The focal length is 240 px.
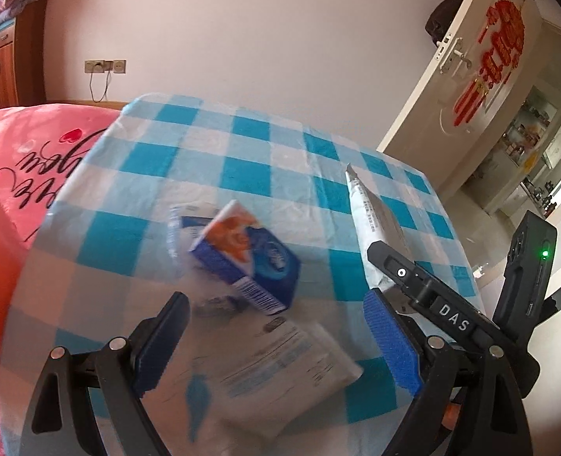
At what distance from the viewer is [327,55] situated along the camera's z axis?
1.028 m

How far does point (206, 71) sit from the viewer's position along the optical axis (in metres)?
1.088

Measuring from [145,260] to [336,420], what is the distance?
197 millimetres

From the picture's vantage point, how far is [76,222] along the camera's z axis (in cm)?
15.8

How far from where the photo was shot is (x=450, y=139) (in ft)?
3.472

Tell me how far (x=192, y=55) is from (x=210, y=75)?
0.534 feet

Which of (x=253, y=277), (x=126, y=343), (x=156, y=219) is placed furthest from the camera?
(x=156, y=219)

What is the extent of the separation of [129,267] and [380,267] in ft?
0.630

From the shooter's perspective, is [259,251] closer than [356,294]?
Yes

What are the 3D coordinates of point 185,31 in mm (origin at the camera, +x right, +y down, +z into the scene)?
(-496, -1041, 881)

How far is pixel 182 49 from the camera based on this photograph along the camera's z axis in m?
0.964

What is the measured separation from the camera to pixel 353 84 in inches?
45.28

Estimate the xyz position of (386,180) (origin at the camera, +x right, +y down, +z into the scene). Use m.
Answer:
(0.181, -0.082, 0.376)

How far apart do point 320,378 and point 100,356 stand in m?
0.126

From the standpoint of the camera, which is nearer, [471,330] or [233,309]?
[471,330]

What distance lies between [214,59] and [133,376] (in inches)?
55.38

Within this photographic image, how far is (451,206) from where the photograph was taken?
6.766ft

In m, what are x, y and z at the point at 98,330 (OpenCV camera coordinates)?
(-0.128, 0.073, 0.122)

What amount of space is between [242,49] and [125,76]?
752 mm

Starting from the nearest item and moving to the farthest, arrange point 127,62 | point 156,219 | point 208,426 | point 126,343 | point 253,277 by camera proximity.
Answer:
point 126,343, point 208,426, point 253,277, point 156,219, point 127,62

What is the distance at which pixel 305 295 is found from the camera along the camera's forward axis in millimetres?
199

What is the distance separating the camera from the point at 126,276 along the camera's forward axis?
0.154 m

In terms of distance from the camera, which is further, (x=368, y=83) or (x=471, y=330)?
(x=368, y=83)
